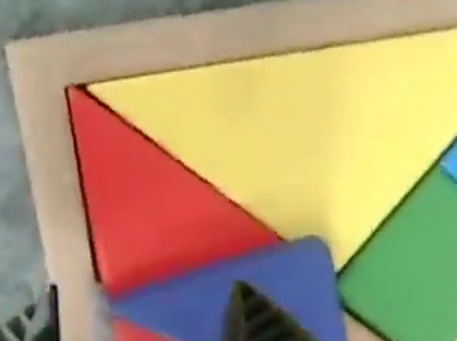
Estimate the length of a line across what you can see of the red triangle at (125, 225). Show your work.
Physical span ≈ 2.9 cm
Opposite edges: (97, 264), (175, 161)
Span in pixels = √((175 − 97)² + (264 − 161)²) = 129 px
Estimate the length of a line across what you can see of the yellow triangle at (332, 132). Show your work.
Physical span ≈ 4.7 cm
Opposite edges: (320, 50), (350, 254)
Span in pixels = √((350 − 320)² + (254 − 50)²) = 206 px
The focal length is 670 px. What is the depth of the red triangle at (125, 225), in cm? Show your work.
Distance from the camera = focal length × physical span / span in pixels = 670 × 2.9 / 129 = 15.1 cm
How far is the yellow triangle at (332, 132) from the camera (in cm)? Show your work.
Distance from the camera = focal length × physical span / span in pixels = 670 × 4.7 / 206 = 15.3 cm
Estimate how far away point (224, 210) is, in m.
0.151
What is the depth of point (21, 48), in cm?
13.6
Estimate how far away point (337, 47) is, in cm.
14.1
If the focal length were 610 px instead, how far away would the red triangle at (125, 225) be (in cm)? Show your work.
Distance from the camera = focal length × physical span / span in pixels = 610 × 2.9 / 129 = 13.7 cm
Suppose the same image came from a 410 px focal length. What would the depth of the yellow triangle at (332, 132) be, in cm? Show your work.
Distance from the camera = focal length × physical span / span in pixels = 410 × 4.7 / 206 = 9.4 cm
